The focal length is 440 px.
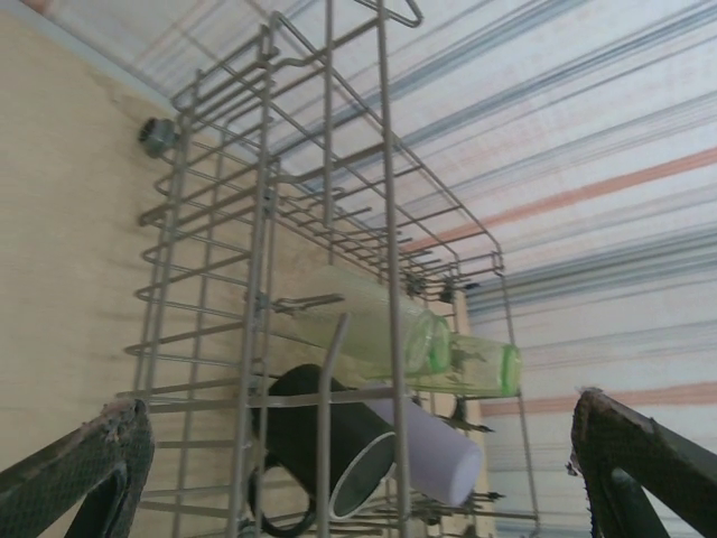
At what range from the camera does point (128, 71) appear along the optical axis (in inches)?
16.00

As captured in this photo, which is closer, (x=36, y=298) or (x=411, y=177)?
(x=36, y=298)

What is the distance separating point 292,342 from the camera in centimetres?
47.9

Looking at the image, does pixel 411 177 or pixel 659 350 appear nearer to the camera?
pixel 411 177

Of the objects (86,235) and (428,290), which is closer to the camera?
(86,235)

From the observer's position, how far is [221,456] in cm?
36.7

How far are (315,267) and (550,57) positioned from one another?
33.8 cm

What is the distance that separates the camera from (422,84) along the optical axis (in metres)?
0.449

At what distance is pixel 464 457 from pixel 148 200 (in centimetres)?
36.0

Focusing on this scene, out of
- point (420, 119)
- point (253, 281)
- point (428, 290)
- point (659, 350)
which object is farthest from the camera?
point (659, 350)

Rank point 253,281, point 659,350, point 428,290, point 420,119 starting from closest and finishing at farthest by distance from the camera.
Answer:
point 253,281 → point 420,119 → point 428,290 → point 659,350

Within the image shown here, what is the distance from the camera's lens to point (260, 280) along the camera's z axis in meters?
0.425

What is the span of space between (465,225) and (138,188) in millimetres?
526

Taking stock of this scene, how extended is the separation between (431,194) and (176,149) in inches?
14.70

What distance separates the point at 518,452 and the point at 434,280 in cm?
44.9

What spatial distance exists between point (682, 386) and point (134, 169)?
3.005 ft

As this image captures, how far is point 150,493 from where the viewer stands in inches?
11.75

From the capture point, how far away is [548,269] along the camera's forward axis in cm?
92.3

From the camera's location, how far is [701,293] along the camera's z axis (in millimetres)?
788

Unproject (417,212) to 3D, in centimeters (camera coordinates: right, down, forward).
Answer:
(10.0, -8.5, 69.1)

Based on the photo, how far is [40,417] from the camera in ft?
0.888

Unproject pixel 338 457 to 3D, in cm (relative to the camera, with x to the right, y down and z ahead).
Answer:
(-1.1, 13.7, 31.1)

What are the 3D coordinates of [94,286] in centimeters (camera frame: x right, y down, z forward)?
(-19.0, 1.5, 31.8)
